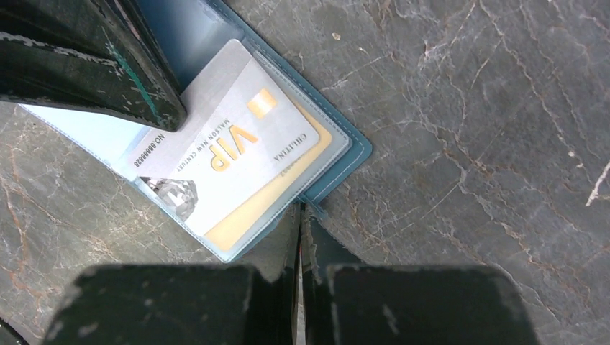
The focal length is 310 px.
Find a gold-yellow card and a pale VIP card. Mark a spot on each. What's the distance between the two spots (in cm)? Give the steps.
Gold-yellow card: at (225, 233), depth ~ 15.5 cm
Pale VIP card: at (204, 172), depth ~ 14.5 cm
Offset in the image plane ~ 3.1 cm
Depth offset = 15.5 - 14.5 = 1.0 cm
Distance = sqrt(offset in the image plane**2 + depth offset**2) = sqrt(3.1**2 + 1.0**2) = 3.3 cm
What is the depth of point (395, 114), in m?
0.138
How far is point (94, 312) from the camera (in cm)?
3.0
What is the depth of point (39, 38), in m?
0.096
